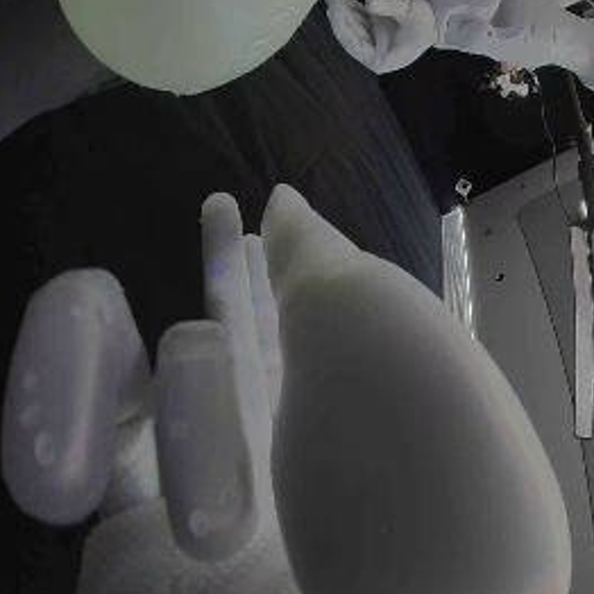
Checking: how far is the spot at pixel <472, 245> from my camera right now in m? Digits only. 2.294
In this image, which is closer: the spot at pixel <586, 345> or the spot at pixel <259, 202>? spot at pixel <586, 345>
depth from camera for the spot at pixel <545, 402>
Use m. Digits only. 1.184
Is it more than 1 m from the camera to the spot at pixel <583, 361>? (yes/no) no
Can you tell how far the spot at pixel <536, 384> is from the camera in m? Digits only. 1.274
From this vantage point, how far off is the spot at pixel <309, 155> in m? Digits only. 1.234
